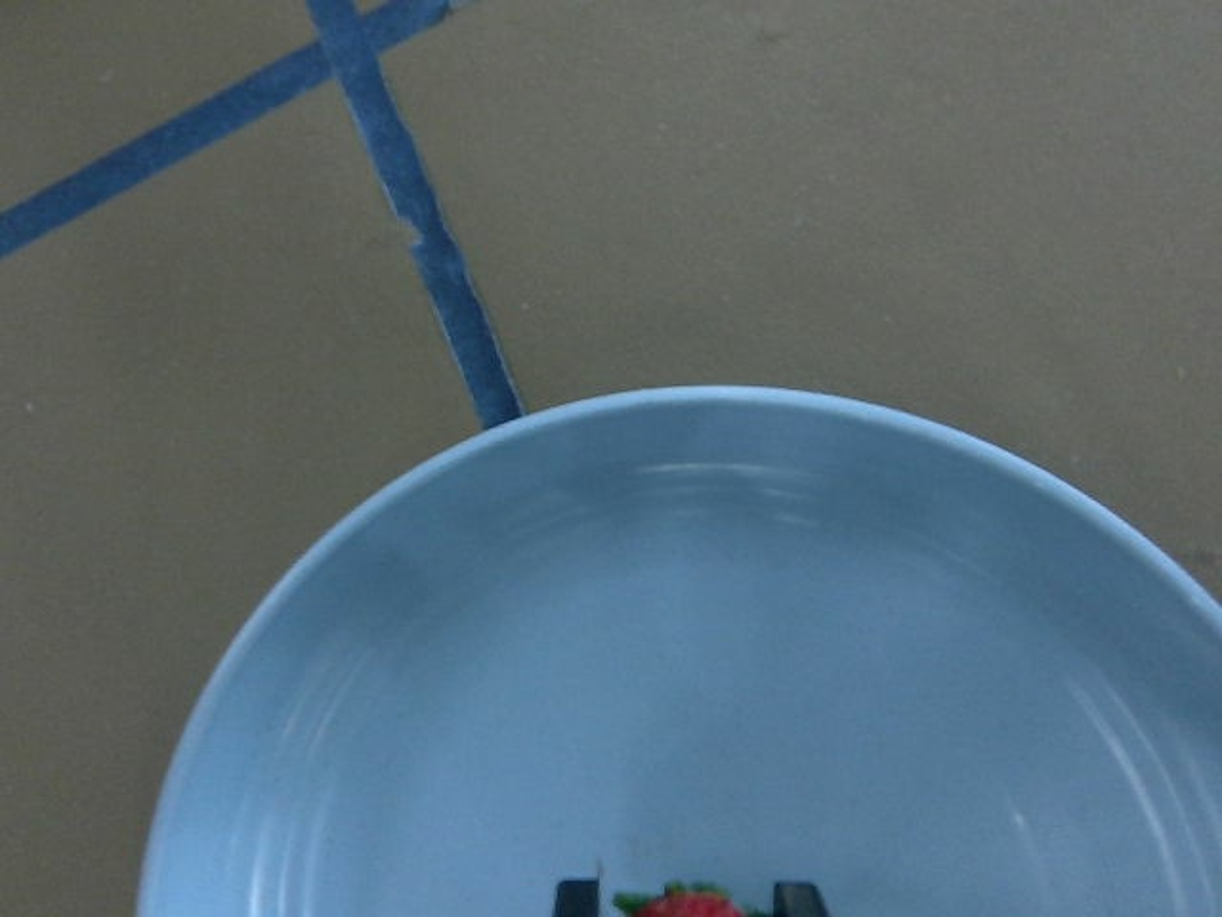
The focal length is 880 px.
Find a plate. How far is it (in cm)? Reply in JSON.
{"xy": [671, 633], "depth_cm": 16.4}
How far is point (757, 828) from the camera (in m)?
0.159
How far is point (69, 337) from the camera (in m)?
0.195
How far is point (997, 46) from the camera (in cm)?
16.7
